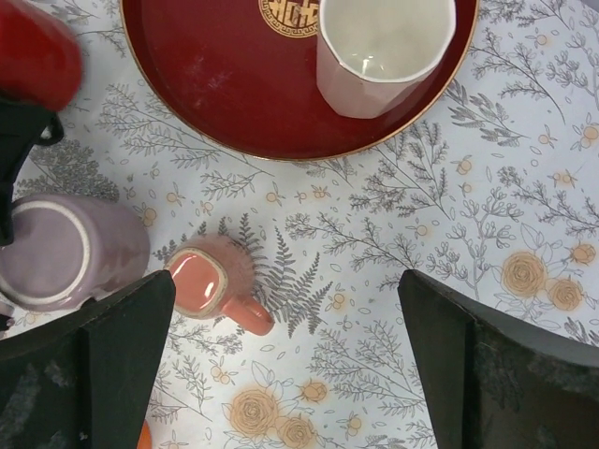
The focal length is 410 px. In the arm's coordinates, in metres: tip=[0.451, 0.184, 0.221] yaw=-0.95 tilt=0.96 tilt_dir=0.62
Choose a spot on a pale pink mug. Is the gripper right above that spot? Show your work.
Pale pink mug: pixel (384, 51)
Spot straight below the gripper: (290, 270)
Gap right in the picture ≈ 0.076 m
Gap up in the picture ≈ 0.175 m
Picture right, in the arm's axes = (cos(yaw), sin(yaw)) = (cos(-0.95), sin(-0.95)) = (0.582, -0.813)
Picture up, in the arm's axes = (-sin(yaw), cos(yaw)) = (0.813, 0.582)
Move = gap right · picture right + gap up · picture up = 0.076 · (0.582, -0.813) + 0.175 · (0.813, 0.582) = (0.187, 0.040) m
Goal = tip + move = (0.451, 0.184) + (0.187, 0.040) = (0.638, 0.224) m
Distance to move = √(0.187² + 0.040²) = 0.191 m
Lined up (within 0.02 m)? 0.191 ≥ 0.02, so no
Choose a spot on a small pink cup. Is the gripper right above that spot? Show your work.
Small pink cup: pixel (211, 288)
Spot straight below the gripper: (290, 270)
Gap right in the picture ≈ -0.052 m
Gap up in the picture ≈ -0.011 m
Picture right, in the arm's axes = (cos(yaw), sin(yaw)) = (cos(-0.95), sin(-0.95)) = (0.582, -0.813)
Picture up, in the arm's axes = (-sin(yaw), cos(yaw)) = (0.813, 0.582)
Move = gap right · picture right + gap up · picture up = -0.052 · (0.582, -0.813) + (-0.011) · (0.813, 0.582) = (-0.039, 0.036) m
Goal = tip + move = (0.451, 0.184) + (-0.039, 0.036) = (0.412, 0.220) m
Distance to move = √((-0.039)² + 0.036²) = 0.053 m
Lined up (within 0.02 m)? 0.053 ≥ 0.02, so no
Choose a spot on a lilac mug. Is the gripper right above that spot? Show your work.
Lilac mug: pixel (64, 251)
Spot straight below the gripper: (290, 270)
Gap right in the picture ≈ -0.153 m
Gap up in the picture ≈ 0.015 m
Picture right, in the arm's axes = (cos(yaw), sin(yaw)) = (cos(-0.95), sin(-0.95)) = (0.582, -0.813)
Picture up, in the arm's axes = (-sin(yaw), cos(yaw)) = (0.813, 0.582)
Move = gap right · picture right + gap up · picture up = -0.153 · (0.582, -0.813) + 0.015 · (0.813, 0.582) = (-0.077, 0.133) m
Goal = tip + move = (0.451, 0.184) + (-0.077, 0.133) = (0.374, 0.317) m
Distance to move = √((-0.077)² + 0.133²) = 0.154 m
Lined up (within 0.02 m)? 0.154 ≥ 0.02, so no
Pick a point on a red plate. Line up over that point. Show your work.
Red plate: pixel (215, 84)
Spot straight below the gripper: (290, 270)
Gap right in the picture ≈ -0.065 m
Gap up in the picture ≈ 0.163 m
Picture right, in the arm's axes = (cos(yaw), sin(yaw)) = (cos(-0.95), sin(-0.95)) = (0.582, -0.813)
Picture up, in the arm's axes = (-sin(yaw), cos(yaw)) = (0.813, 0.582)
Move = gap right · picture right + gap up · picture up = -0.065 · (0.582, -0.813) + 0.163 · (0.813, 0.582) = (0.095, 0.148) m
Goal = tip + move = (0.451, 0.184) + (0.095, 0.148) = (0.546, 0.332) m
Distance to move = √(0.095² + 0.148²) = 0.176 m
Already lined up (within 0.02 m)? 0.176 ≥ 0.02, so no
